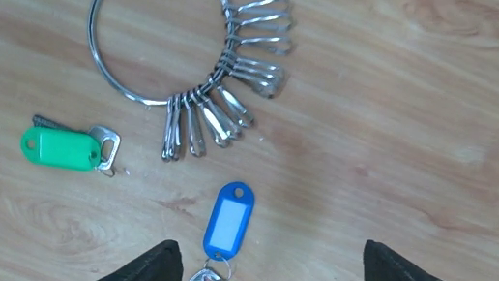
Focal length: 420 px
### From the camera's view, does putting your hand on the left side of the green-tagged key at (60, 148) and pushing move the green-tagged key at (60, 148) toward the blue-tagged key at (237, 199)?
yes

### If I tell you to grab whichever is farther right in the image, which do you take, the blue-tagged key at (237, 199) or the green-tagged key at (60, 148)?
the blue-tagged key

